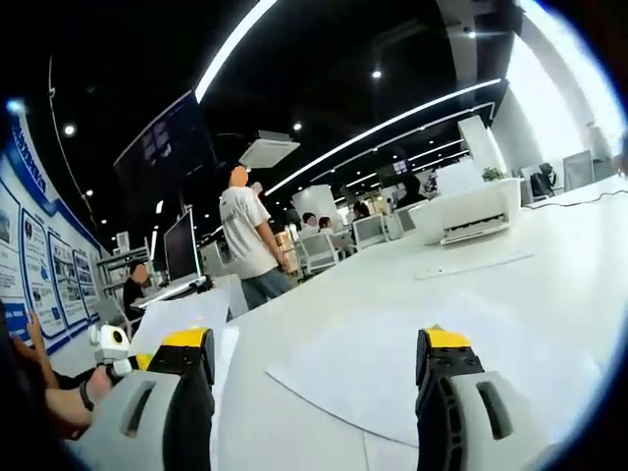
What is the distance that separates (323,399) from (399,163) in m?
3.42

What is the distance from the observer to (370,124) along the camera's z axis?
377.3 cm

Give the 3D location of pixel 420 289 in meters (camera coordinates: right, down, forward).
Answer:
(0.207, 0.101, 0.359)

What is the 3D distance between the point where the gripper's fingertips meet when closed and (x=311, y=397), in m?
0.13

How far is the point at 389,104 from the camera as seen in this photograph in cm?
312.8

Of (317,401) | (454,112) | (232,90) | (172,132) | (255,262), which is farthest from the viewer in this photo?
(454,112)

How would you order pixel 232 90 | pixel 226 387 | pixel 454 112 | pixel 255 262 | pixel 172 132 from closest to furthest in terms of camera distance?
pixel 226 387 → pixel 172 132 → pixel 255 262 → pixel 232 90 → pixel 454 112

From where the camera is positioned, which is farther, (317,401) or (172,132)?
(172,132)

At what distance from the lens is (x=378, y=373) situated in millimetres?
184

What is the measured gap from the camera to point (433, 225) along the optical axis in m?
0.63

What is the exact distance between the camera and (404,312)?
0.30 m

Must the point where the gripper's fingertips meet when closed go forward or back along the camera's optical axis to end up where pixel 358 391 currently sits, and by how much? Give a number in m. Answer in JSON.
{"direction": "forward", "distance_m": 0.039}

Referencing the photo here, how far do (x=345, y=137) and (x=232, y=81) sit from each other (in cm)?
291.6

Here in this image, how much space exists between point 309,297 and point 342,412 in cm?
42.7

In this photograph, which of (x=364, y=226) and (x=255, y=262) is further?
(x=364, y=226)

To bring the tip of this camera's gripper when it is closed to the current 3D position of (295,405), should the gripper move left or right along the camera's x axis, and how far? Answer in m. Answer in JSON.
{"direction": "left", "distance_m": 0.031}

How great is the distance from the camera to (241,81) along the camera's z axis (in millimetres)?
1869

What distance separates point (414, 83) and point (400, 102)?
57.8 cm

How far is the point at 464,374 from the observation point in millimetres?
51

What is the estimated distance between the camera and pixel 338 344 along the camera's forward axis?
0.28 meters

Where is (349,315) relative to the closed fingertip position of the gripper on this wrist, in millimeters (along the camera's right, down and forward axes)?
(55, 90, 242)

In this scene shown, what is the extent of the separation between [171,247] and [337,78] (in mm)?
2925

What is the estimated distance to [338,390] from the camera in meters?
0.18

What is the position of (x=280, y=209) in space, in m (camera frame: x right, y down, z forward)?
(-0.939, -0.793, 5.578)

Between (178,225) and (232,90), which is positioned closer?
(178,225)

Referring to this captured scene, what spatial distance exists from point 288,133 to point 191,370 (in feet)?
12.87

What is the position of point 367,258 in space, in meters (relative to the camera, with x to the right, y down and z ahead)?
(0.223, 0.085, 0.853)
